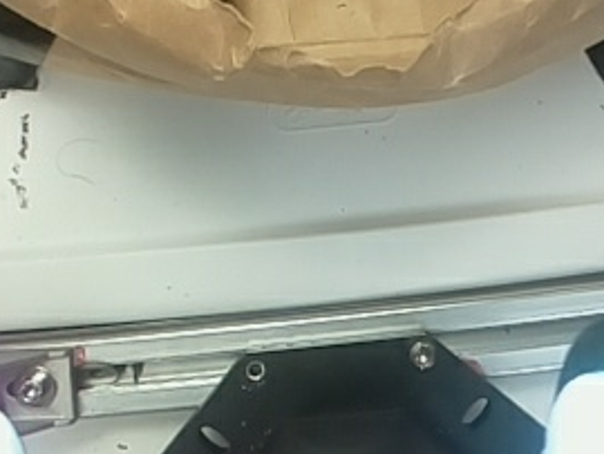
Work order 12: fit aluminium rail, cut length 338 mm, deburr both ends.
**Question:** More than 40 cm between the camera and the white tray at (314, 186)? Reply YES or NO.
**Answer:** NO.

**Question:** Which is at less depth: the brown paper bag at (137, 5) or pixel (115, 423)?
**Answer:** The brown paper bag at (137, 5).

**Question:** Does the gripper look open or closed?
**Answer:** Open

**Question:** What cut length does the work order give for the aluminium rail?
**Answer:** 338 mm

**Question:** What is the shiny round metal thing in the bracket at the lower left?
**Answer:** A screw or bolt

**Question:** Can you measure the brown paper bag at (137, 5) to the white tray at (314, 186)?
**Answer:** About 13.7 cm.

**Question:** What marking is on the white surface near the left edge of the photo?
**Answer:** Small dark handwriting

